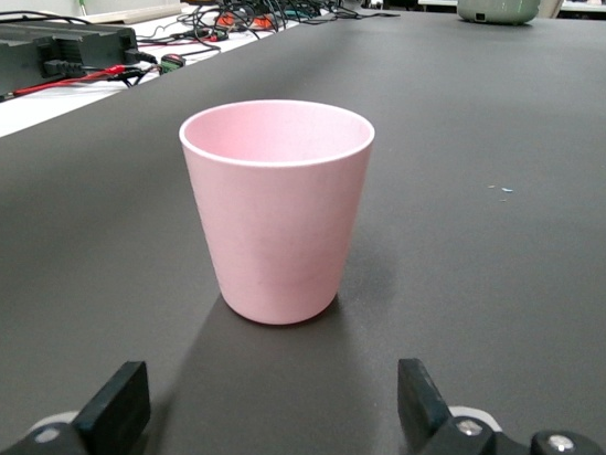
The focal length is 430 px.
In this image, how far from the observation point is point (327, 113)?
0.633 feet

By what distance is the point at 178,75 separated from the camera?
0.605m

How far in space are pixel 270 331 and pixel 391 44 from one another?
85.4 cm

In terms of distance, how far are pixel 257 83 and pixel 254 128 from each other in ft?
1.340

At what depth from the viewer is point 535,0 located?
126.7 centimetres

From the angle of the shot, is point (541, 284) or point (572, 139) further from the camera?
point (572, 139)

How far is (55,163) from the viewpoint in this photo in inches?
13.28

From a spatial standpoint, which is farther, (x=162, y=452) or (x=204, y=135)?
(x=204, y=135)

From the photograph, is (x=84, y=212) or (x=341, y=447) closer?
(x=341, y=447)

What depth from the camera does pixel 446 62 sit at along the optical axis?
73.7 cm

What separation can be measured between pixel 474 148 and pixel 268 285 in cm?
28.3

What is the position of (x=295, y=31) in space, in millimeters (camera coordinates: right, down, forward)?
(-19, -476, 1036)

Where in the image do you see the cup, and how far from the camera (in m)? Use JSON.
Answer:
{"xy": [278, 211], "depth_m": 0.148}

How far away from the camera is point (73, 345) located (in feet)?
0.577

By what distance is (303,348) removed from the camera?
17.8 centimetres

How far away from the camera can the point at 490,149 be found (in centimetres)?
38.2

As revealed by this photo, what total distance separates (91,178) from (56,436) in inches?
9.73

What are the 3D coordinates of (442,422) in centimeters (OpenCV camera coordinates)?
(3.7, 5.2, 11.4)
